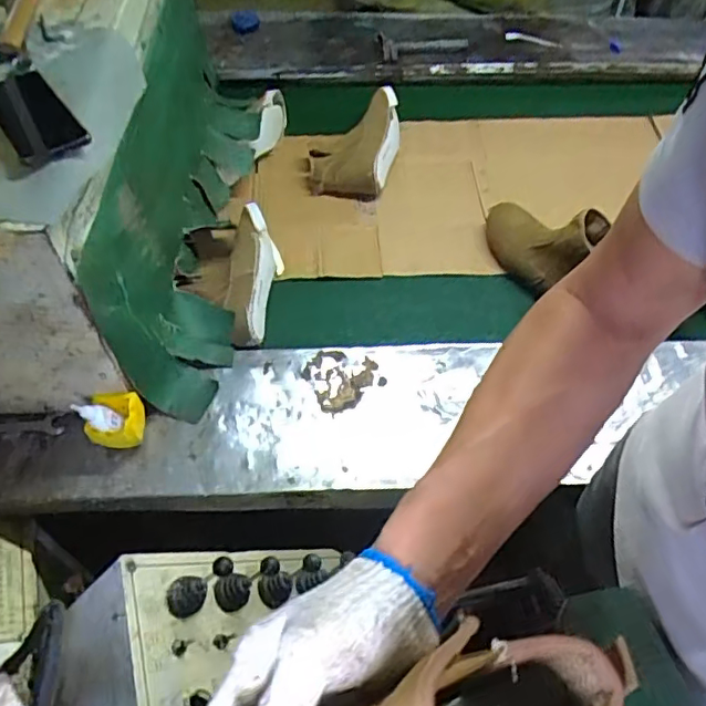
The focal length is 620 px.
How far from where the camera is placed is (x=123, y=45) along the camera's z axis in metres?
0.824

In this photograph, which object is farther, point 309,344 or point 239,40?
point 239,40

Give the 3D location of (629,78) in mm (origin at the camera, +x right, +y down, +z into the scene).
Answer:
(627, -625, 1415)

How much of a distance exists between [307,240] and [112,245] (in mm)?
436

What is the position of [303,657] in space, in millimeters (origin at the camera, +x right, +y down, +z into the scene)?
(-24, 150, 306)

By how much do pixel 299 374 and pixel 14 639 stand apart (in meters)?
0.485

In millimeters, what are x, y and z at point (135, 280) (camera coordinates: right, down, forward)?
(-285, -95, 818)

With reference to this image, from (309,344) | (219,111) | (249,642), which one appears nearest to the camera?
(249,642)

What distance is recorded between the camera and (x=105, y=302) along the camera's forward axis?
723 mm

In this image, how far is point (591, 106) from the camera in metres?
1.368

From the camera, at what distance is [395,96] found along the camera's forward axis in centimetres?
124.6

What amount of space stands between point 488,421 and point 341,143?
0.911m

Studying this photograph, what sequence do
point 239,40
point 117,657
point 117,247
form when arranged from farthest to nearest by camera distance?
point 239,40, point 117,247, point 117,657

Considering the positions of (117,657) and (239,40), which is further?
(239,40)

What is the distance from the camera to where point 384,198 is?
1.190 m

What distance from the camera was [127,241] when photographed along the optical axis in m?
0.779

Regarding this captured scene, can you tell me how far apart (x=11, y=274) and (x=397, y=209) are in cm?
72.5

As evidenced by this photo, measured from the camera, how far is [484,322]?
1026mm

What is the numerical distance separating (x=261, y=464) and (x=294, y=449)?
48 millimetres

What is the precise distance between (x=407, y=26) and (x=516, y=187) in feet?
1.559

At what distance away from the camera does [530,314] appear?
441mm

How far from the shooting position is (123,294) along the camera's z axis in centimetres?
77.2

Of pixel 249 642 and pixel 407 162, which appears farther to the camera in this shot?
pixel 407 162
